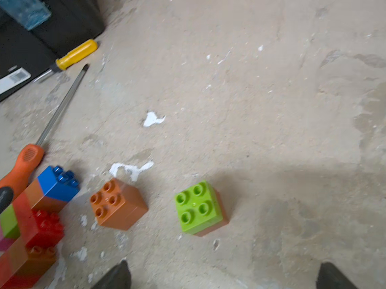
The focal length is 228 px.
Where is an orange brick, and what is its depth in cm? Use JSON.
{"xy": [117, 203], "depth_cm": 21.1}
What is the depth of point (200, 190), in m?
0.19
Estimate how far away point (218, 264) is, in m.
0.20
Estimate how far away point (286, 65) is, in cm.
26.9
